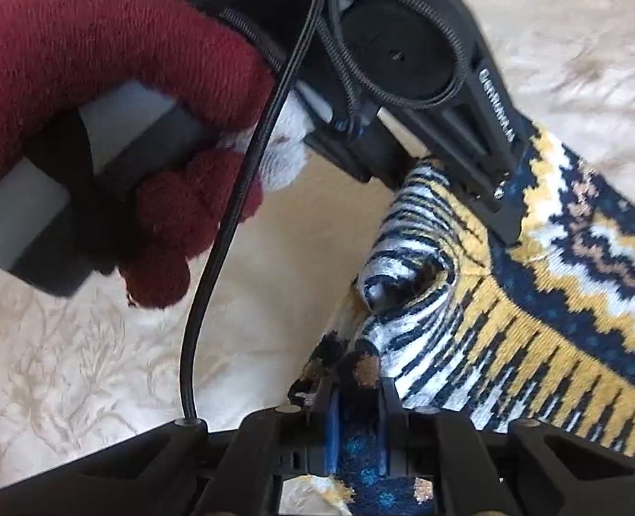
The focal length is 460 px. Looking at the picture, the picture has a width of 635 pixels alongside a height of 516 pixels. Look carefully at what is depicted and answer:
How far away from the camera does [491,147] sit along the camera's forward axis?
164 mm

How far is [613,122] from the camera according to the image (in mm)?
376

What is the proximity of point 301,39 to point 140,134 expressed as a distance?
0.054 m

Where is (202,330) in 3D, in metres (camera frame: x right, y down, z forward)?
(-0.075, 0.046, 0.291)

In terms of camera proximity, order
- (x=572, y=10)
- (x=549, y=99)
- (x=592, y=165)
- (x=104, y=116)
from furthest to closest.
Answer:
(x=572, y=10) > (x=549, y=99) > (x=592, y=165) > (x=104, y=116)

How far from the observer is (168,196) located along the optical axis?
11.9cm

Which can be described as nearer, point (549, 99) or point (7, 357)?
point (7, 357)

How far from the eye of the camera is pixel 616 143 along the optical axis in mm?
356

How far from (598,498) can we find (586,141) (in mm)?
399

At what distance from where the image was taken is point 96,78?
0.314 ft

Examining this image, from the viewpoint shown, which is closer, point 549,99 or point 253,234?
point 253,234

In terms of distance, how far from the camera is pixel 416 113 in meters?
0.154

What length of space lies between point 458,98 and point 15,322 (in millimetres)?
331

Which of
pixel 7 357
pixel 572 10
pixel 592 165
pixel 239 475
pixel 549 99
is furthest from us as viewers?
pixel 572 10

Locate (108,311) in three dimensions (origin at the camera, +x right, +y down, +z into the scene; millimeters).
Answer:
(-146, 36, 295)

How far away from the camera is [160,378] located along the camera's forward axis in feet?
0.869

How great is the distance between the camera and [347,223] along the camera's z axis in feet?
1.106

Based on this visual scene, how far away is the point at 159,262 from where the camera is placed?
0.127 metres

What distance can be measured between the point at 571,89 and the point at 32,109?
1.636ft

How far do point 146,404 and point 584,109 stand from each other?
466mm

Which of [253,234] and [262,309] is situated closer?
[262,309]

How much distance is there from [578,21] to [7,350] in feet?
2.688

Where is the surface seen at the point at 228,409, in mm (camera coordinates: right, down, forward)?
(-52, 86, 248)
